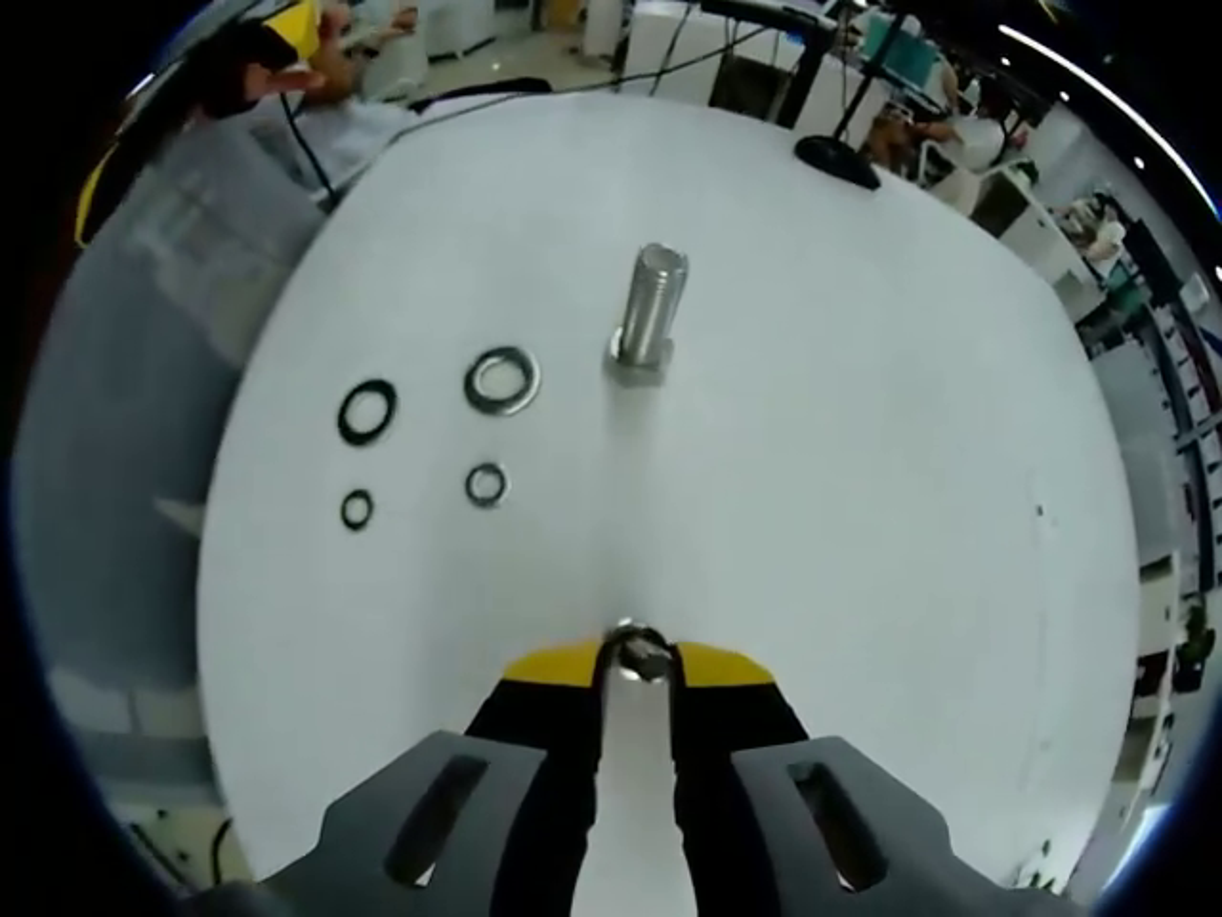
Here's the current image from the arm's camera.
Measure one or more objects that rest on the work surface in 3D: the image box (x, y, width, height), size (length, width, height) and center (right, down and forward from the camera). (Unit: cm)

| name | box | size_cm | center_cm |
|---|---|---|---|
| silver metal bolt | [607, 243, 80, 143] | [2.4, 2.0, 6.5] | [1.3, -5.1, 15.5] |

